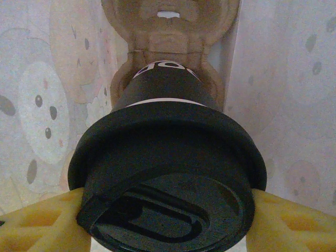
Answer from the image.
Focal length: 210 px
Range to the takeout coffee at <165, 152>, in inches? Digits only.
2.6
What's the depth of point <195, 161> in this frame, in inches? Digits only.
2.6
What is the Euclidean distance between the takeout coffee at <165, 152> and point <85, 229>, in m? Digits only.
0.046
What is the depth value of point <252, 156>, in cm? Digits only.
8.2
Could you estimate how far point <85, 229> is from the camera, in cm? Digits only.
7.9
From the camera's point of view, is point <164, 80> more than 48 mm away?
yes
